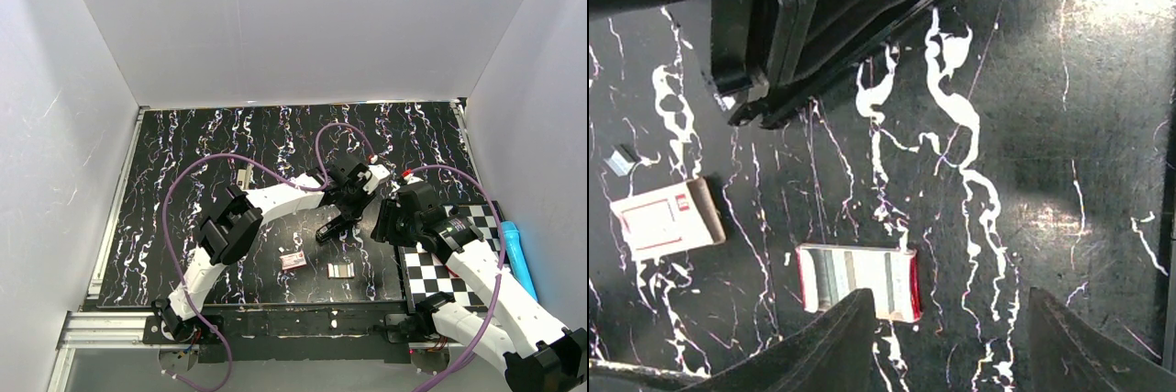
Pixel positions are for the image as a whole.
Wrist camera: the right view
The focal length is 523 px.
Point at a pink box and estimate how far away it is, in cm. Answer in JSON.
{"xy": [666, 214], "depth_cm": 30.9}
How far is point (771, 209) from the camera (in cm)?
30.0
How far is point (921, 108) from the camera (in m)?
0.258
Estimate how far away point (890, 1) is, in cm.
18.9
